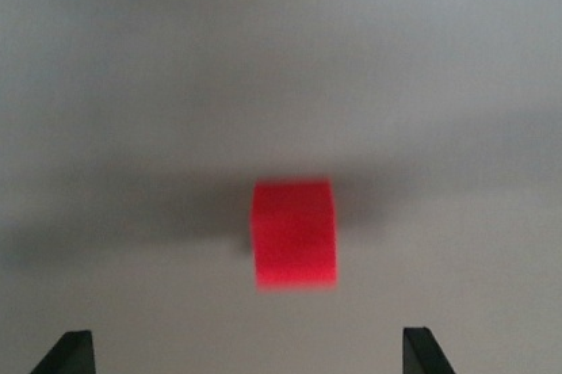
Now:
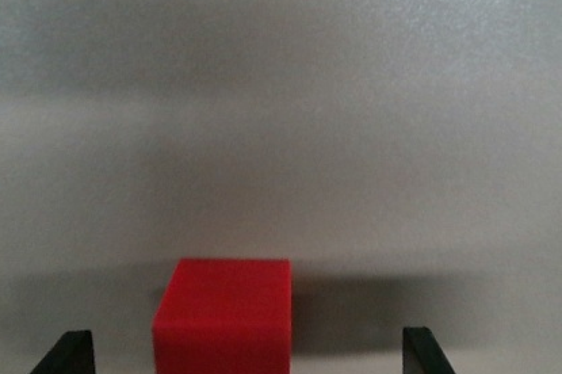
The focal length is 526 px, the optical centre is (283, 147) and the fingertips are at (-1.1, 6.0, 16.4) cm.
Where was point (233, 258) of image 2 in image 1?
[283, 178]
